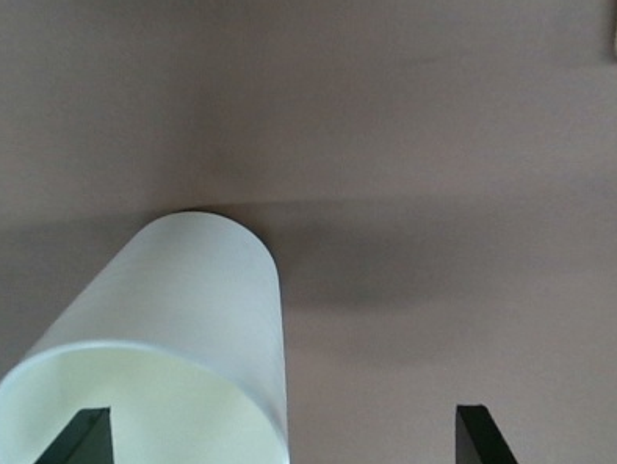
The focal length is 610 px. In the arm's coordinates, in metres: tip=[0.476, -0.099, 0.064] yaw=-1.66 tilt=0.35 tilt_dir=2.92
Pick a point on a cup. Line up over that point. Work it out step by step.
Cup: at (171, 351)
Spot straight below the gripper: (283, 417)
Error right in the picture ≈ -0.023 m
Error up in the picture ≈ 0.034 m
Picture right, in the arm's axes = (cos(yaw), sin(yaw)) = (cos(-1.66), sin(-1.66)) = (-0.089, -0.996)
Picture up, in the arm's axes = (-sin(yaw), cos(yaw)) = (0.996, -0.089)
Move = error right * picture right + error up * picture up = -0.023 * (-0.089, -0.996) + 0.034 * (0.996, -0.089) = (0.036, 0.020) m
Target = tip + move = (0.476, -0.099) + (0.036, 0.020) = (0.512, -0.079) m
Length of the move = sqrt(0.036^2 + 0.020^2) = 0.041 m
Lined up to begin with (within 0.02 m)? 0.041 >= 0.02, so no
